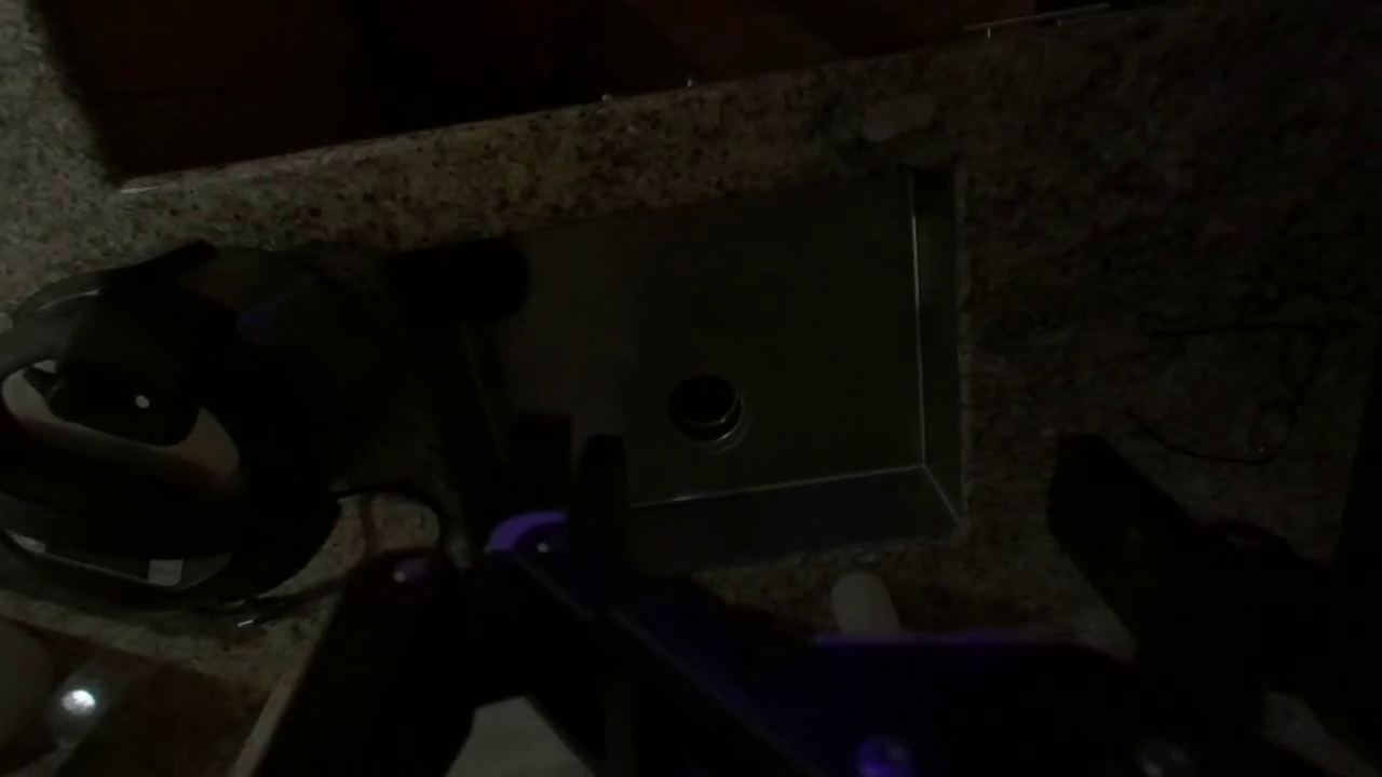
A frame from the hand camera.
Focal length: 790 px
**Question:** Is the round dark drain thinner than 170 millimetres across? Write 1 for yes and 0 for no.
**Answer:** 1

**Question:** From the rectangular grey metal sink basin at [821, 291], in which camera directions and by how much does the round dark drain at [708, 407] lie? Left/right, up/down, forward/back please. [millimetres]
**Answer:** 122 millimetres to the left; 129 millimetres down; 81 millimetres forward.

